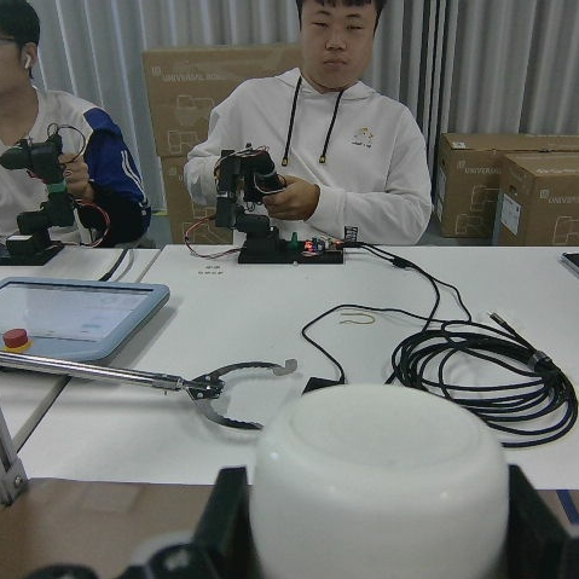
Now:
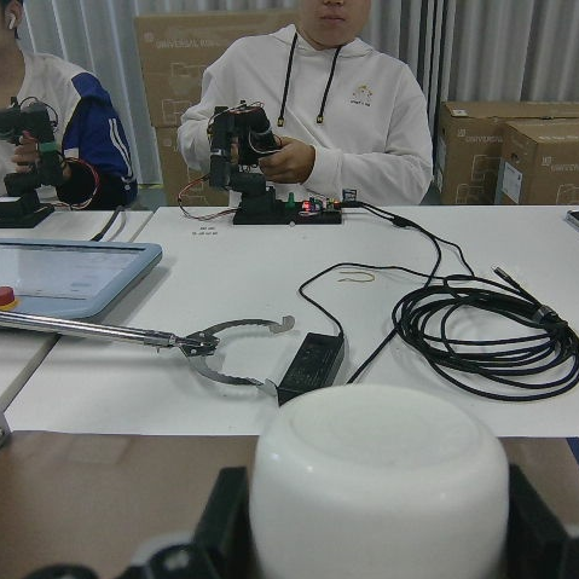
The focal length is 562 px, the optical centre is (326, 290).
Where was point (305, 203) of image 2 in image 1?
[307, 243]
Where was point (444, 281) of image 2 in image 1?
[442, 325]
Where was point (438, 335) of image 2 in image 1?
[435, 380]
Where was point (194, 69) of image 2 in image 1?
[199, 101]
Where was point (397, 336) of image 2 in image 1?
[396, 380]
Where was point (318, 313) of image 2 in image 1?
[320, 356]
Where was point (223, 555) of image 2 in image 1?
on the gripper
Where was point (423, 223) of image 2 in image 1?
[422, 263]
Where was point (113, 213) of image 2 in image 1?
[121, 251]
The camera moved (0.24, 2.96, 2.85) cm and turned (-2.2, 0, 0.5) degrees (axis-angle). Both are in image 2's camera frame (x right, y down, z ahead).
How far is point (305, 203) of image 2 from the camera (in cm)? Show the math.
Same point in image 1: (307, 243)
Lens distortion: small
With the camera's turn undone = (307, 243) rotated by (2.2, 0, -0.5) degrees = (306, 221)
Disparity in y = 221 - 203 = 18 px
Pixels from centre = 221 - 290 = -69 px
Depth = (focal length * move down - pixels from centre * move ahead) / disparity = (562 * 2.96 - (-69) * 2.85) / 18 = (1663.52 - (-196.65)) / 18 = 1860.17 / 18 = 103.3 cm
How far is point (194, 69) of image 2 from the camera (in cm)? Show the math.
Same point in image 1: (199, 101)
Lens distortion: small
With the camera's turn undone = (199, 101) rotated by (2.2, 0, -0.5) degrees = (195, 78)
Disparity in y = 78 - 69 = 9 px, too small to triangulate
Estimated depth: about 262.3 cm
